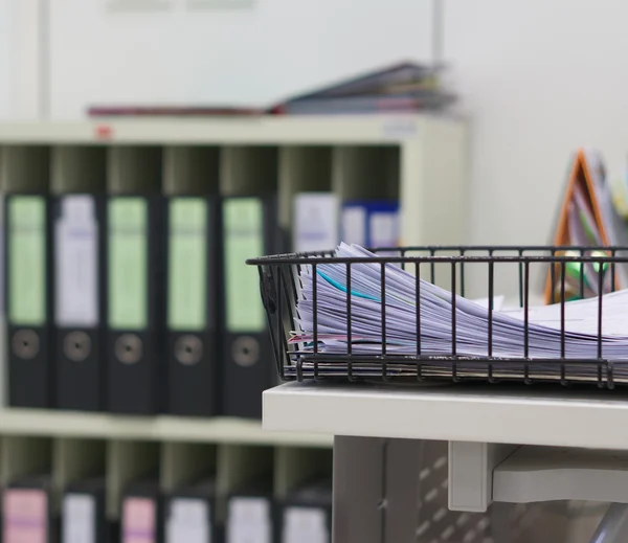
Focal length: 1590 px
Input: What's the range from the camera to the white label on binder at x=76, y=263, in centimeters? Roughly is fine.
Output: 232 cm
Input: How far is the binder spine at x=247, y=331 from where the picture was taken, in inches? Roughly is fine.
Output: 90 in
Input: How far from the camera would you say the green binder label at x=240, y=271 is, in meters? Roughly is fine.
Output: 2.27 m
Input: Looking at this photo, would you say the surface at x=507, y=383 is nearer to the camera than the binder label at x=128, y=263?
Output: yes
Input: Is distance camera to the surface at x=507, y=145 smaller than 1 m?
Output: no
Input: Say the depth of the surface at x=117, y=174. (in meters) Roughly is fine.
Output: 2.39 m
